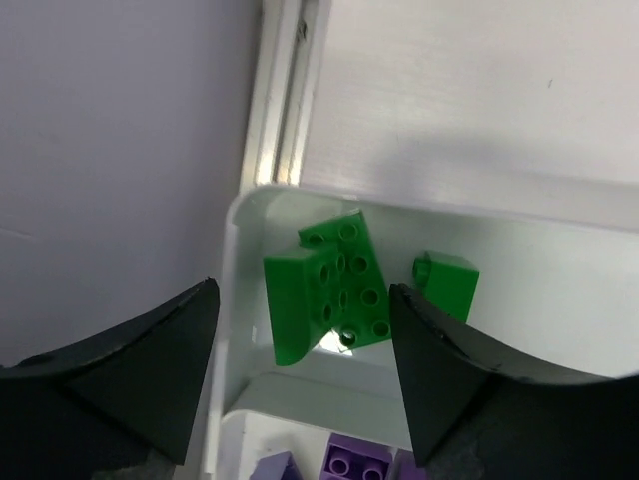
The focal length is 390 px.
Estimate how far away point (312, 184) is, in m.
0.20
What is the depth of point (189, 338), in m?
0.12
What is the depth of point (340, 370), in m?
0.20
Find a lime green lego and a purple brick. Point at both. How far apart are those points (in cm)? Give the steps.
Lime green lego: at (446, 279), depth ≈ 16.1 cm
Purple brick: at (285, 465), depth ≈ 20.2 cm
Offset across the image ≈ 12.3 cm
Depth offset = 20.2 - 16.1 = 4.1 cm
Straight-line distance = √(offset across the image² + depth offset²) = √(12.3² + 4.1²) = 13.0 cm
